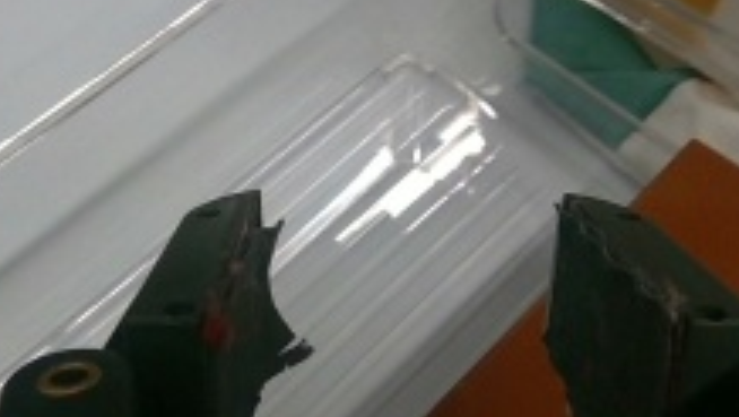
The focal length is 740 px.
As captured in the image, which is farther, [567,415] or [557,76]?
[557,76]

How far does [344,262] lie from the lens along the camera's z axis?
22.9 centimetres

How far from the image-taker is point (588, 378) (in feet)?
0.304

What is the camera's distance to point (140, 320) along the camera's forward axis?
0.075 metres

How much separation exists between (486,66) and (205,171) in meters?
0.105

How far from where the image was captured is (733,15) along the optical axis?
0.665 ft

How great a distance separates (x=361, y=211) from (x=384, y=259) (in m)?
0.018

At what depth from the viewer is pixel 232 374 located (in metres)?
0.083

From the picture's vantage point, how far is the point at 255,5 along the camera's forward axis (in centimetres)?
28.2

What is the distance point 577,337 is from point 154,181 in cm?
18.1

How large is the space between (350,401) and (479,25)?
0.146 meters

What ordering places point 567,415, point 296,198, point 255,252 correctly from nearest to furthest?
point 255,252, point 567,415, point 296,198

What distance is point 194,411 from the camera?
0.076m

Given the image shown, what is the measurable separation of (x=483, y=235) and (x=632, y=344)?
5.96 inches

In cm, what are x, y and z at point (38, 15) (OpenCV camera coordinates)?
(-12.8, -7.5, 28.2)

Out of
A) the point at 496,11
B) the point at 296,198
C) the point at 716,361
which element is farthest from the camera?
the point at 496,11

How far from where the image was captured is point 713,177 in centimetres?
17.1

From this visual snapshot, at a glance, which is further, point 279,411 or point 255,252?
point 279,411

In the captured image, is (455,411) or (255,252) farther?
(455,411)

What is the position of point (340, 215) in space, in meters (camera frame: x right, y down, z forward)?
(-0.010, 0.002, 0.238)

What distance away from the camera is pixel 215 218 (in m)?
0.101

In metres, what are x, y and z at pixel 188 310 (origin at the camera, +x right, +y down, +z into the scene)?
(-0.019, 0.011, 0.078)

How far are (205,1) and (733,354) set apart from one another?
0.251 m
